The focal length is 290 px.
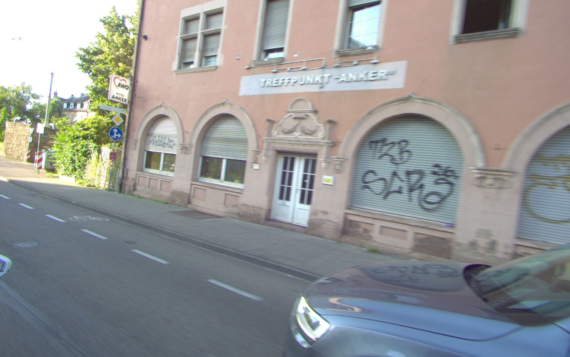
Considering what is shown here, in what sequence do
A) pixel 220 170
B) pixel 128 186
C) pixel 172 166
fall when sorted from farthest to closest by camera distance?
pixel 128 186
pixel 172 166
pixel 220 170

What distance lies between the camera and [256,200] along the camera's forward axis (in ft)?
31.2

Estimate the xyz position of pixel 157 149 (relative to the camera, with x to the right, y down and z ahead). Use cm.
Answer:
(-561, -154, 1276)

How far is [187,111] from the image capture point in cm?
1145

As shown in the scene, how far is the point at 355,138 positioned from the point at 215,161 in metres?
5.55

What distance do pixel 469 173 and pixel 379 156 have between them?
82.4 inches

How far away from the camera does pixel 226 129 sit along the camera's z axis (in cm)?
1065

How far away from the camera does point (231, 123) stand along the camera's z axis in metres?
10.5

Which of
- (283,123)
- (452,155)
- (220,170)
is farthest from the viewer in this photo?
(220,170)

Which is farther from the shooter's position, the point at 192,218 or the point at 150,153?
the point at 150,153

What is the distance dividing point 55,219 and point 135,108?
293 inches

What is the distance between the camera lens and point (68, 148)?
1637 cm

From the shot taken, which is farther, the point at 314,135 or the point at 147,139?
the point at 147,139

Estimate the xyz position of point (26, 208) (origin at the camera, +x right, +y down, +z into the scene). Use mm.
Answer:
(-7378, 590, 8318)

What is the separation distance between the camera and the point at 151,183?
41.3ft

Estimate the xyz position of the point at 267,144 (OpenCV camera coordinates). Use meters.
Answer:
(-0.58, -1.29, 9.29)

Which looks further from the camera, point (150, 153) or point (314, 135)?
point (150, 153)

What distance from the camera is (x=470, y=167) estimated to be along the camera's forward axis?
21.0ft

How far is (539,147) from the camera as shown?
593cm

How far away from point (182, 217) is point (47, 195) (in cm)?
613

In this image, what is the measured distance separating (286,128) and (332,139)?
157 centimetres

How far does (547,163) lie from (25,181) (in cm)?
2019

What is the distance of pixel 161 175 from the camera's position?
12613mm
